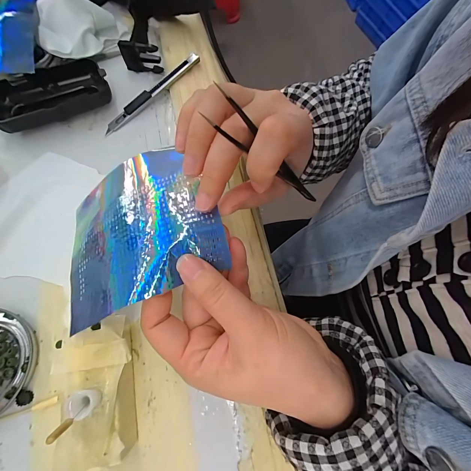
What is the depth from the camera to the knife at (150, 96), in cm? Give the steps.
Opposite edges: (105, 131), (198, 55)
True size across the view ≈ 13.0 cm
Apparent size = √((198 - 105)² + (131 - 55)²) = 120 px
Focal length ≈ 250 px
Depth = focal length × true size / apparent size = 250 × 13.0 / 120 = 27.1 cm
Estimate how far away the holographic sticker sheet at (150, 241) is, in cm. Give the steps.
Opposite edges: (70, 296), (225, 229)
True size across the view ≈ 11.5 cm
Apparent size = √((225 - 70)² + (296 - 229)²) = 169 px
Depth = focal length × true size / apparent size = 250 × 11.5 / 169 = 17.0 cm
